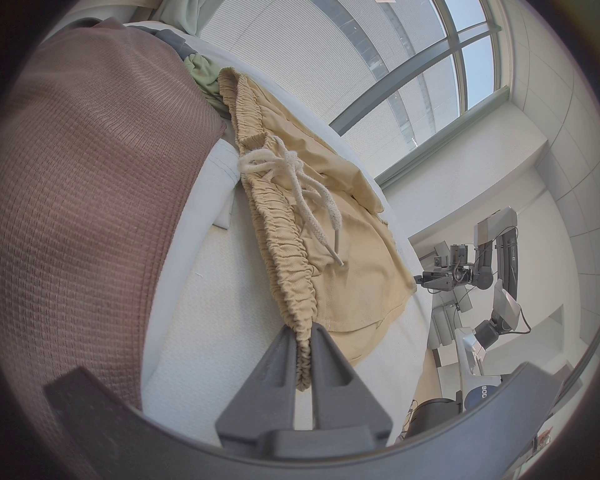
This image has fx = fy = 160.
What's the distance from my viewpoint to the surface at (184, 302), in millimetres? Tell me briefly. Maybe 62 millimeters.
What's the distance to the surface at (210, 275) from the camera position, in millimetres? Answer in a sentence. It's 78 millimeters away.
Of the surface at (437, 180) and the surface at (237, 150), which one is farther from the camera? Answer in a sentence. The surface at (437, 180) is further away.
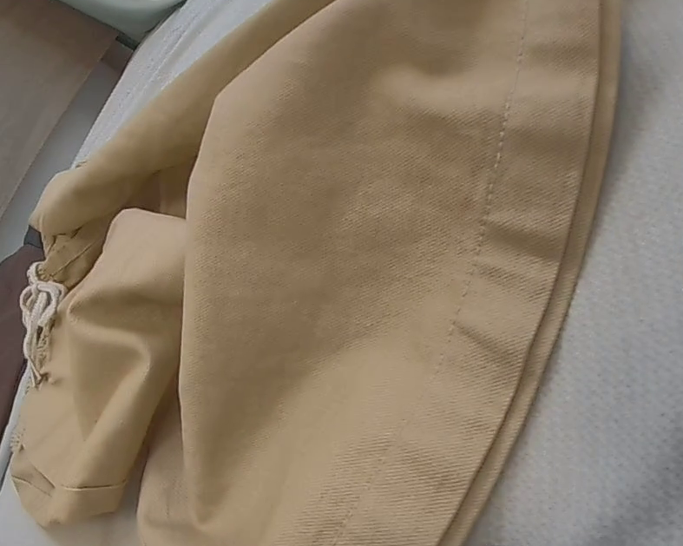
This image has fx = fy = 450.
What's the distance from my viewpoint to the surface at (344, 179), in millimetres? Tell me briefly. Maybe 119 millimeters.
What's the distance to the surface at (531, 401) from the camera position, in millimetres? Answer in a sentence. It's 83 millimeters away.
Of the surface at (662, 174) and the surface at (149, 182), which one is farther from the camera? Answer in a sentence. The surface at (149, 182) is further away.
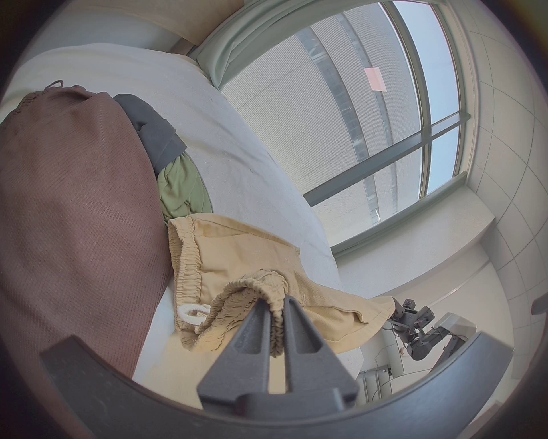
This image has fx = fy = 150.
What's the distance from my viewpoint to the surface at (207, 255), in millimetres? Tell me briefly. Maybe 179 millimeters.
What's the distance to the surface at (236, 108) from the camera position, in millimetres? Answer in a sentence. It's 890 millimeters away.
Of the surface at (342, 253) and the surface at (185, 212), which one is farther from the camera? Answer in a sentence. The surface at (342, 253) is further away.
